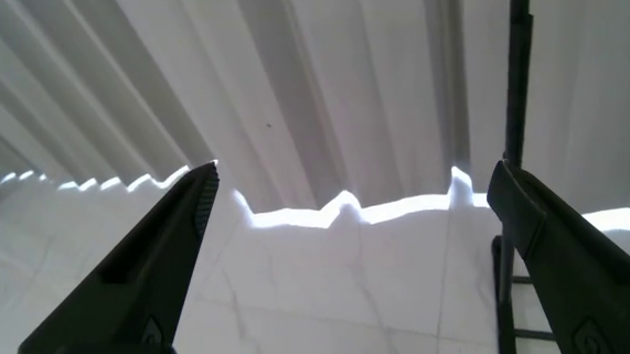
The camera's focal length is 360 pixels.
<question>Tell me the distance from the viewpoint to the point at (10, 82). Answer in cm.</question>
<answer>It's roughly 139.9 cm from the lens.</answer>
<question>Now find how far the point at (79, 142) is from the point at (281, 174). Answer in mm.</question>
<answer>approx 1017 mm</answer>
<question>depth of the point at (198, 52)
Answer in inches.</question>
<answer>It's about 38.7 in away.</answer>
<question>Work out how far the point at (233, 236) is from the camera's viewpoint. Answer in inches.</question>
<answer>Estimated at 49.3 in.</answer>
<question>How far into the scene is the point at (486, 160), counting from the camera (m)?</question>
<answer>0.982 m, roughly.</answer>
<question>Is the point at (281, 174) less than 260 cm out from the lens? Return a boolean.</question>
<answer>true</answer>
